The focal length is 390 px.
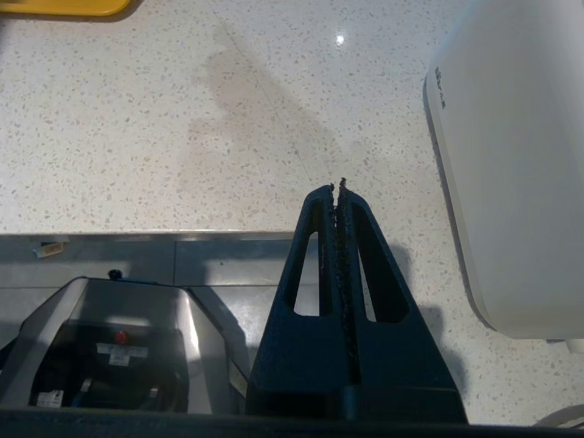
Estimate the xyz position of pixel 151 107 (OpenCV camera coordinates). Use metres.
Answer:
(-0.121, -0.096, 0.338)

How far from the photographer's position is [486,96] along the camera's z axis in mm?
252

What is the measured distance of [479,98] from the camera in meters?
0.259

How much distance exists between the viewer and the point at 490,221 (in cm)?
26.2

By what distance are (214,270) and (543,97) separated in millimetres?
974

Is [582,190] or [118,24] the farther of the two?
[118,24]

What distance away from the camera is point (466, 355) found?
30.7 centimetres

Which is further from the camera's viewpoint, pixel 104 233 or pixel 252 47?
pixel 252 47

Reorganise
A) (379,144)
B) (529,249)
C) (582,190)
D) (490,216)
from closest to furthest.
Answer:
(582,190)
(529,249)
(490,216)
(379,144)

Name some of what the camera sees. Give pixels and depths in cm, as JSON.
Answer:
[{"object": "toaster", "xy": [550, 177], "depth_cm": 20.7}]

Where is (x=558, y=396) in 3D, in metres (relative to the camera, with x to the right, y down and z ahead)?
(0.210, 0.140, 0.303)

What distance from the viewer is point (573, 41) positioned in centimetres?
18.8

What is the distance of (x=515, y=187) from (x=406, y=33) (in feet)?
0.686

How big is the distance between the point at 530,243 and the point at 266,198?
19.1 centimetres

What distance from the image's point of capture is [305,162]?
1.099 ft

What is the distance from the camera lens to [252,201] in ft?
1.065

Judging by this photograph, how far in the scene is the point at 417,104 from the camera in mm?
354

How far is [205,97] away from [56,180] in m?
0.139
